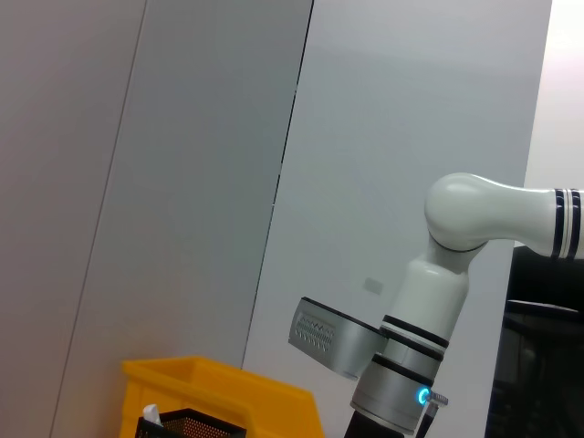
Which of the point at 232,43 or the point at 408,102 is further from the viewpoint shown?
the point at 408,102

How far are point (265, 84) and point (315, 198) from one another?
0.210 metres

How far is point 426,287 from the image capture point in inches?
18.96

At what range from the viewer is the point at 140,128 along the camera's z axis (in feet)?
2.125

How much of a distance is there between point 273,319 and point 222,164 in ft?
0.979

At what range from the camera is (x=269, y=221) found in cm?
97.5

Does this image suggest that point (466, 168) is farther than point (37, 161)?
Yes

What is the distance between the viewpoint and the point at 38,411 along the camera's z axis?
1.873 feet

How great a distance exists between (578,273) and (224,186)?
140.9 cm

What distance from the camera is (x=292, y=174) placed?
97.6 centimetres

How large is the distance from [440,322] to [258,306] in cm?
52.4

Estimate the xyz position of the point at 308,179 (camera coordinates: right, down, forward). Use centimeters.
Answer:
(4.1, -7.3, 96.7)

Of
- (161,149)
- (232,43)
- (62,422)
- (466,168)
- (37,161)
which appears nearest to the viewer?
(37,161)

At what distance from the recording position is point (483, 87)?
904mm

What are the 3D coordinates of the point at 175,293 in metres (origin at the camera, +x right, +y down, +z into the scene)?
(-0.149, 0.098, 0.754)

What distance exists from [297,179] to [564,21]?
6.350ft

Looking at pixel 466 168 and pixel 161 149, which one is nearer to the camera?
pixel 161 149

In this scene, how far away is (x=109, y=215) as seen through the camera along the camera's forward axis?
0.623m

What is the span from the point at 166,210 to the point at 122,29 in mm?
222

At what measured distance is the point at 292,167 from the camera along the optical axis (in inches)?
38.47

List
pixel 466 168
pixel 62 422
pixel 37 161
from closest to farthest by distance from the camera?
pixel 37 161
pixel 62 422
pixel 466 168

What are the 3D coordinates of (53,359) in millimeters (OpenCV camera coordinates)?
(-240, 142, 579)

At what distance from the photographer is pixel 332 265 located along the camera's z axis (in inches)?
37.00
